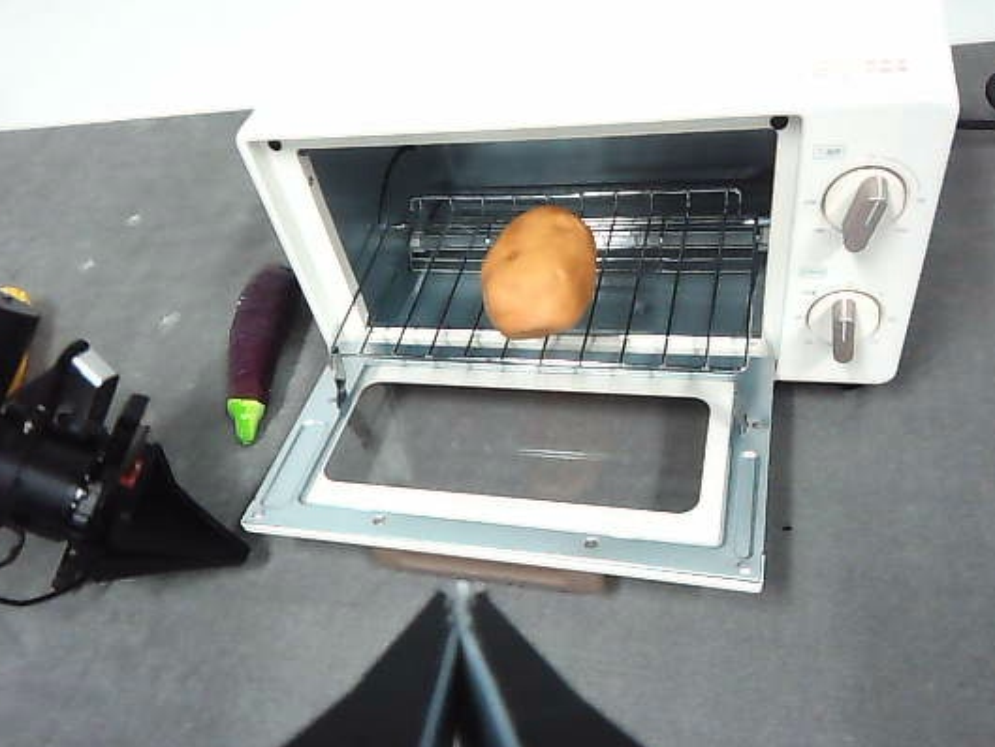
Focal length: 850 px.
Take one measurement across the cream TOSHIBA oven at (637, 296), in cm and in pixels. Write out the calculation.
Physical size: about 35.7 cm
Endpoints: (307, 299), (912, 294)
Size in pixels = sqrt((912 - 307)^2 + (299 - 294)^2) = 605 px
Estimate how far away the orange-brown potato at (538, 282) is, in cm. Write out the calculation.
Physical size: about 7.4 cm
Endpoints: (538, 207), (538, 335)
Size in pixels = 335 - 207 = 128 px
Distance = focal length * physical size / size in pixels = 850 * 7.4 / 128 = 49.1 cm
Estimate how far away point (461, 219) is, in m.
0.65
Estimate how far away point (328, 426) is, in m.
0.54
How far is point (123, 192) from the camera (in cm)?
85.6
